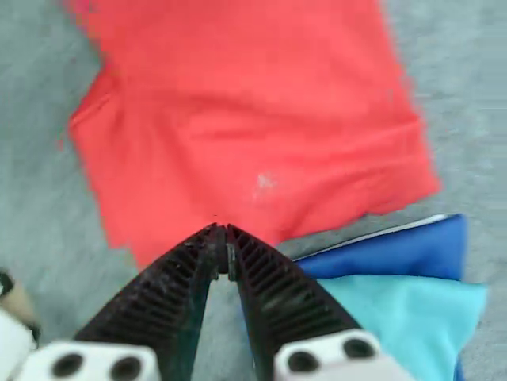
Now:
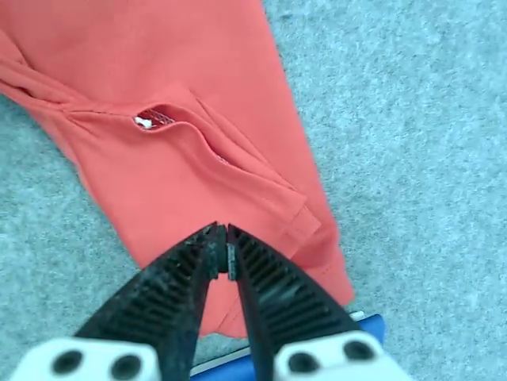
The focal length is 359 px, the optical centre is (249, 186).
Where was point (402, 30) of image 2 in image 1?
out of view
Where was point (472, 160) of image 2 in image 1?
out of view
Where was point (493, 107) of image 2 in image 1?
out of view
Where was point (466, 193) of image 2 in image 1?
out of view
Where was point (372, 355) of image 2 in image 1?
on the gripper
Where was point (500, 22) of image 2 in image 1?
out of view
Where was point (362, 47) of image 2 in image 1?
out of view
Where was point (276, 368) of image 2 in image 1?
on the gripper
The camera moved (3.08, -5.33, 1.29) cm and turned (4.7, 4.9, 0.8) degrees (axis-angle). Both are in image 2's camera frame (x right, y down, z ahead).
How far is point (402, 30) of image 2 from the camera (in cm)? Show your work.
In image 1: out of view, so can't triangulate
Depth by eye ≈ 20.5 cm
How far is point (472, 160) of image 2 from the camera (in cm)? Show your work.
In image 1: out of view, so can't triangulate
Depth by eye ≈ 24.1 cm
